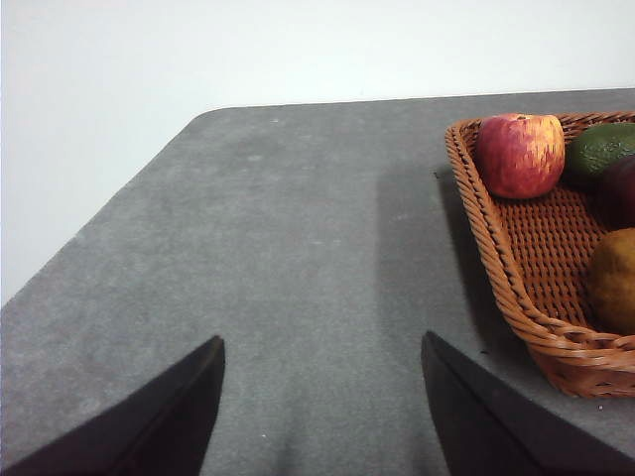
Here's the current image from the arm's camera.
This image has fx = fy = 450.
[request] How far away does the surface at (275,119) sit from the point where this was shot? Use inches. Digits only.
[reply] 26.8
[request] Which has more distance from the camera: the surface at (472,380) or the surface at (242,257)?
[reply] surface at (242,257)
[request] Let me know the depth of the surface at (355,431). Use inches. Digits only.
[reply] 9.0
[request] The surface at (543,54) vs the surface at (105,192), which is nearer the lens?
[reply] surface at (543,54)
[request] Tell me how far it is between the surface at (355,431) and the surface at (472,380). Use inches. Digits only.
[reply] 6.0
